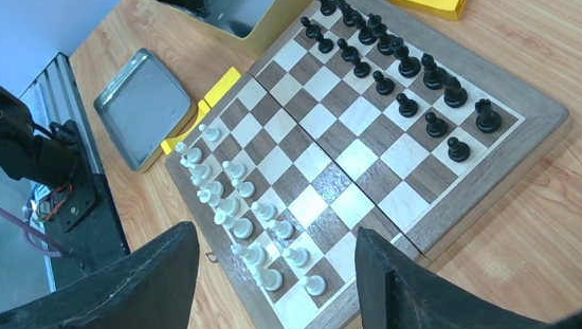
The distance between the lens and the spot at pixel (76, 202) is 62.1 cm.
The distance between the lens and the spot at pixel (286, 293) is 37.4 cm.
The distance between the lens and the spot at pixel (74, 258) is 58.0 cm.
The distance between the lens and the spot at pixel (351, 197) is 37.6 cm.
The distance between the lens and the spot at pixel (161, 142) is 56.7 cm.
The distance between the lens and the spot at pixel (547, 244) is 30.9 cm.
